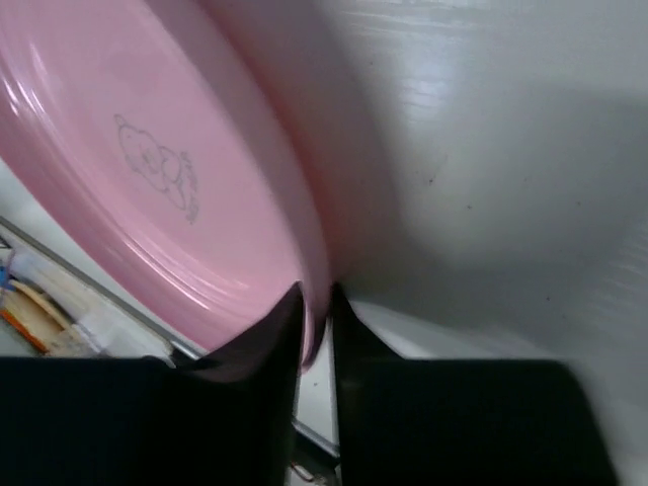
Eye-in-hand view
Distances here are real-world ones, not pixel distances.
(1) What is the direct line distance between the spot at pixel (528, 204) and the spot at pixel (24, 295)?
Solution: ~101.7 centimetres
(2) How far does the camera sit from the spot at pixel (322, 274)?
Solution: I'd say 12.5 centimetres.
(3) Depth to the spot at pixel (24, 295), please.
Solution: Approximately 82.3 centimetres.
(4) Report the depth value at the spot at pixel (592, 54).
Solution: 6.2 centimetres or so.
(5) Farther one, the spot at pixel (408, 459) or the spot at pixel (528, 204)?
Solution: That's the spot at pixel (528, 204).
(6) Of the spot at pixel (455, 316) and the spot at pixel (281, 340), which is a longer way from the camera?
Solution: Looks like the spot at pixel (455, 316).
